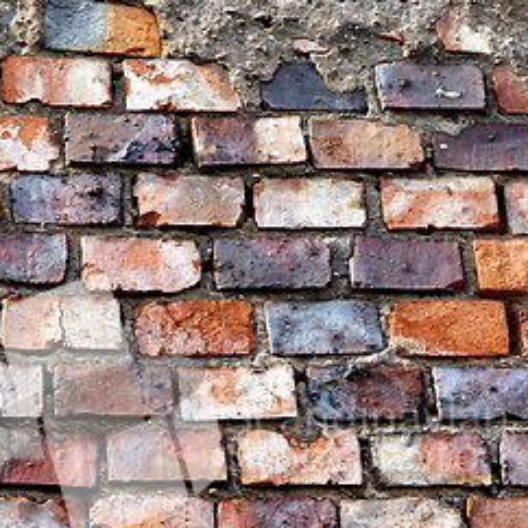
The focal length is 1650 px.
<question>How far from the camera would you say the dark purple brick seen at (406, 265) is? Answer in feet. Reply in plain English.</question>
<answer>Around 5.9 feet.</answer>
<question>Estimate the camera's range to the surface at (18, 46). Answer in feet. Reply in plain English.</question>
<answer>Its depth is about 6.0 feet.</answer>
<question>How far is the surface at (142, 94) from where the picture was taken? Answer in feet. Reply in plain English.</question>
<answer>About 6.0 feet.</answer>
<question>How far is the surface at (452, 27) from where the picture was taken? Answer in feet. Reply in plain English.</question>
<answer>6.2 feet.</answer>
<question>Could you estimate how far the surface at (18, 398) is from the camera? Answer in feet. Reply in plain English.</question>
<answer>About 5.7 feet from the camera.</answer>
